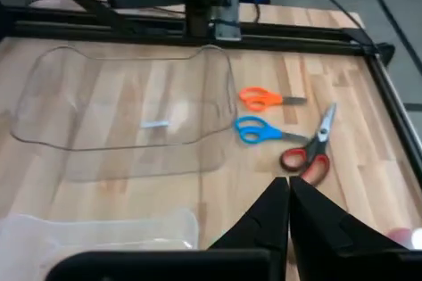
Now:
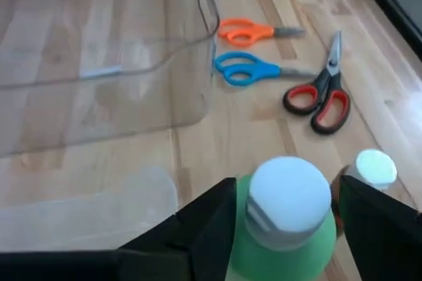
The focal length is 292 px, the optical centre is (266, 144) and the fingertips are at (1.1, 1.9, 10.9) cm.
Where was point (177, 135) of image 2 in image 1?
[202, 177]
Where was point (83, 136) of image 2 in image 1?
[140, 174]
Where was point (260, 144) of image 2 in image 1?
[257, 190]
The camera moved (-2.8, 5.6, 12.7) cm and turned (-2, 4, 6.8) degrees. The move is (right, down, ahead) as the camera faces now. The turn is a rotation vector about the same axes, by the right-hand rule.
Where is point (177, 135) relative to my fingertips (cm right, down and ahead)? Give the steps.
Match in image 1: (202, 177)
Lens distortion: small
Without the rotation = (202, 177) rotated by (2, -4, -6.8) degrees = (184, 176)
Parallax in y = 176 − 135 = 41 px
Pixels from centre = 176 − 144 = 32 px
Depth = (focal length × move down − pixels from centre × move ahead) ÷ parallax = (292 × 5.6 − 32 × 12.7) ÷ 41 = (1635.2 − 406.4) ÷ 41 = 1228.8 ÷ 41 = 30.0 cm
Right of the camera = (x − centre x) × depth ÷ focal length = (177 − 266) × 30.0 ÷ 292 = -9.1 cm
Down from the camera = (y − centre y) × depth ÷ focal length = (135 − 144) × 30.0 ÷ 292 = -0.9 cm
From the fingertips = (right, down, depth) − fingertips = (-9.1, -0.9, 30.0) − (1.1, 1.9, 10.9) = (-10.2, -2.8, 19.1) cm
If I closed now, would that point be between the fingertips? no
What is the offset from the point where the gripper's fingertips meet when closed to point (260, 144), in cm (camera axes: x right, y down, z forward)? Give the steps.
Match in image 1: (257, 190)
Lens distortion: small
Without the rotation = (257, 190) rotated by (2, -4, -6.8) degrees = (242, 182)
Parallax in y = 182 − 144 = 38 px
Pixels from centre = 182 − 144 = 38 px
Depth = (focal length × move down − pixels from centre × move ahead) ÷ parallax = (292 × 5.6 − 38 × 12.7) ÷ 38 = (1635.2 − 482.6) ÷ 38 = 1152.6 ÷ 38 = 30.3 cm
Right of the camera = (x − centre x) × depth ÷ focal length = (260 − 266) × 30.3 ÷ 292 = -0.6 cm
Down from the camera = (y − centre y) × depth ÷ focal length = (144 − 144) × 30.3 ÷ 292 = 0.0 cm
From the fingertips = (right, down, depth) − fingertips = (-0.6, 0.0, 30.3) − (1.1, 1.9, 10.9) = (-1.7, -1.9, 19.4) cm
If I closed now, would that point be between the fingertips? no
